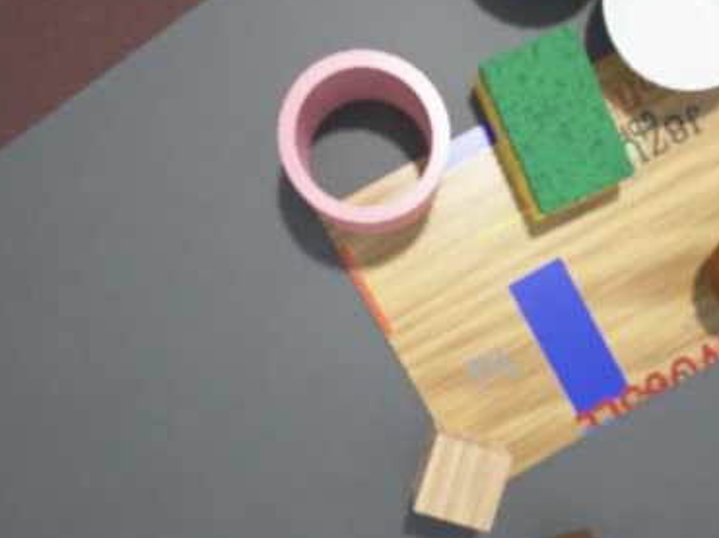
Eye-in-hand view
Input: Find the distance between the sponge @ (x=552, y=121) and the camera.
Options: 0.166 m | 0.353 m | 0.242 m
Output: 0.353 m
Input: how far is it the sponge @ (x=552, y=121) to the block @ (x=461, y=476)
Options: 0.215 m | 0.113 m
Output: 0.215 m
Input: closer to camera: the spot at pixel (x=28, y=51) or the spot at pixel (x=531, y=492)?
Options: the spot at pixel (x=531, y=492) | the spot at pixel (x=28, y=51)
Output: the spot at pixel (x=531, y=492)
